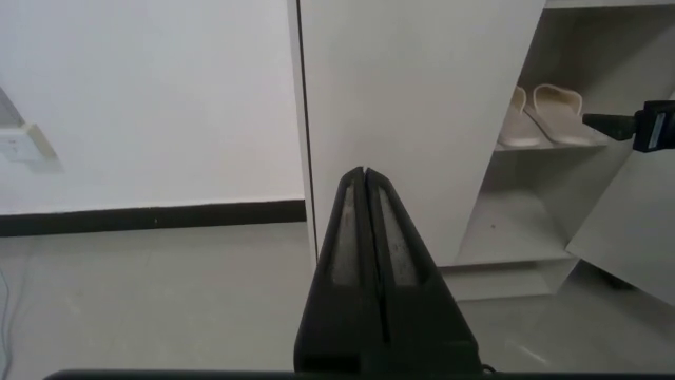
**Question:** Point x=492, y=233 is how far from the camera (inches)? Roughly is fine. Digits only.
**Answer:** 26

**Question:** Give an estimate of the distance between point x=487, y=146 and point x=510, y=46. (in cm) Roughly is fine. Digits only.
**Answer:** 12

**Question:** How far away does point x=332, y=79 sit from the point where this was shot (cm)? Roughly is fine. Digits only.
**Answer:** 35

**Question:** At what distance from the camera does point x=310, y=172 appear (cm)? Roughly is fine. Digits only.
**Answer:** 43

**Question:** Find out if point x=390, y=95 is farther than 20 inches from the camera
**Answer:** No

